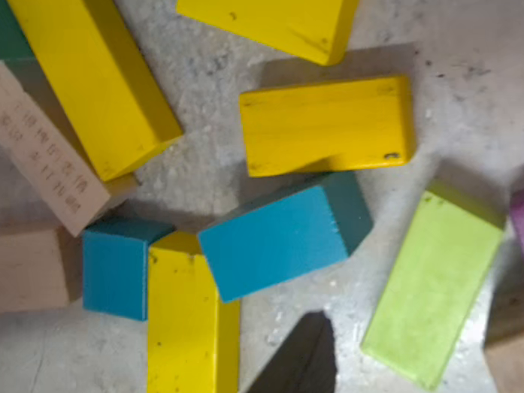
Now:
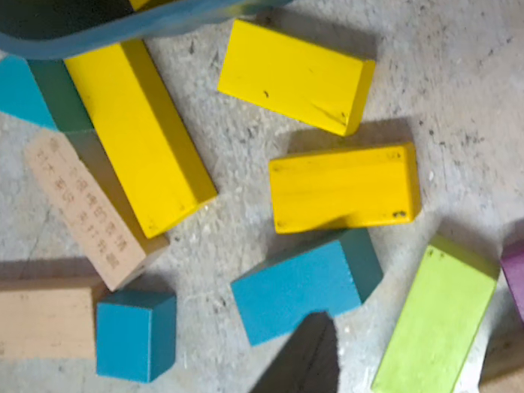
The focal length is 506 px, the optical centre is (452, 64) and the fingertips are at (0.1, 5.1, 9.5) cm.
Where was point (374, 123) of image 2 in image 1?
[361, 52]
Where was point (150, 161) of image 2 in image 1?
[102, 94]
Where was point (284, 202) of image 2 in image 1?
[259, 142]
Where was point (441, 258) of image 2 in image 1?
[440, 205]
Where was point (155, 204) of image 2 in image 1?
[111, 144]
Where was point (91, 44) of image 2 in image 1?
out of view
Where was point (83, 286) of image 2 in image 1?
[47, 231]
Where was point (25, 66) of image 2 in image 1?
out of view
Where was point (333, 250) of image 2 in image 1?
[315, 196]
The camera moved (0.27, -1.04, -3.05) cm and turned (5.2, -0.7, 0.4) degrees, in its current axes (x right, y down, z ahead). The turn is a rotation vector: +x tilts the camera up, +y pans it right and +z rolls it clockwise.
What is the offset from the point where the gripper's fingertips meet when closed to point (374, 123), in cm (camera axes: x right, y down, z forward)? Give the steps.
Match in image 1: (361, 52)
Lens distortion: small, but non-square pixels can throw off triangulation
Estimated depth: about 21.5 cm
Right of the camera = (x - centre x) * depth / focal length = (374 - 452) * 21.5 / 506 = -3.3 cm
Down from the camera = (y - centre y) * depth / focal length = (123 - 64) * 21.5 / 506 = 2.5 cm
Offset = (right, down, depth) - fingertips = (-3.3, 2.5, 21.5) - (0.1, 5.1, 9.5) = (-3.4, -2.6, 12.0) cm
Would the fingertips close on that exact spot? no
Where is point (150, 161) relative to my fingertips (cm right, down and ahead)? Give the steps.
Match in image 1: (102, 94)
Lens distortion: small
Without the rotation = (102, 94) rotated by (-5.2, 0.7, -0.4) degrees = (108, 142)
Parallax in x = 108 - 150 = -42 px
Pixels from centre = 108 - 452 = -344 px
Depth = (focal length * move right - pixels from centre * move ahead) / parallax = (506 * 0.27 - (-344) * (-3.05)) / (-42) = (136.62 - 1049.2) / (-42) = -912.58 / (-42) = 21.7 cm
Right of the camera: about -13.0 cm
Down from the camera: about 3.9 cm
Offset = (right, down, depth) - fingertips = (-13.0, 3.9, 21.7) - (0.1, 5.1, 9.5) = (-13.1, -1.2, 12.2) cm
Would the fingertips close on that exact spot? no
